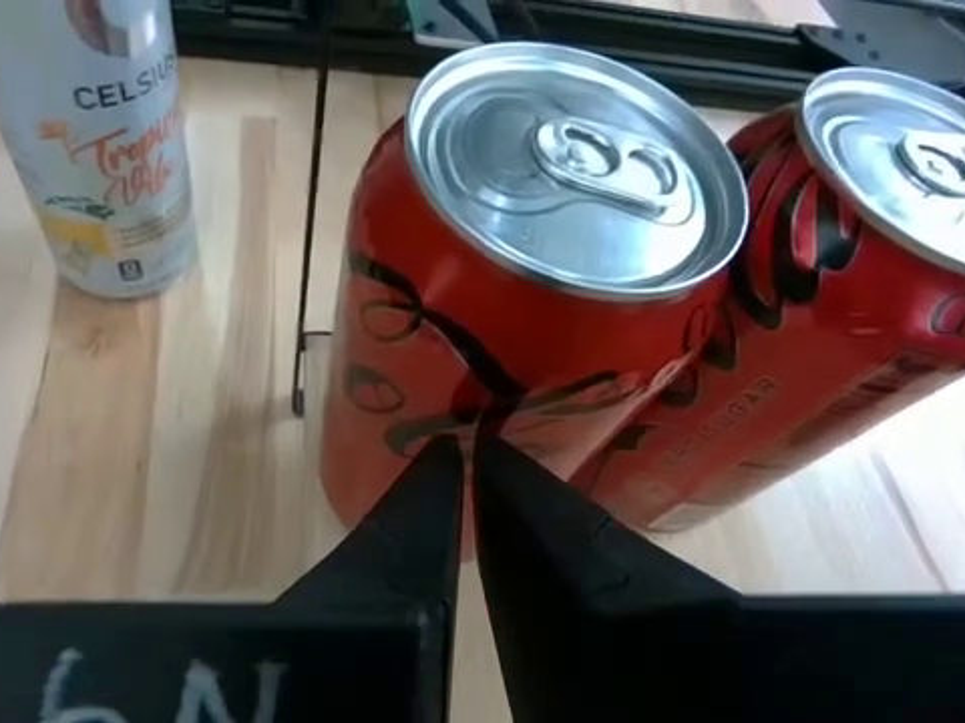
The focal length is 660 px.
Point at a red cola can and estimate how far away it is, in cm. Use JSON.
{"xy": [895, 264], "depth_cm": 10.7}
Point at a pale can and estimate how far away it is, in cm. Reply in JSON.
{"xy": [73, 61], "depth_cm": 17.5}
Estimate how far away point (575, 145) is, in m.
0.101
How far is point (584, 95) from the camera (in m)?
0.108
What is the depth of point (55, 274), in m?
0.265
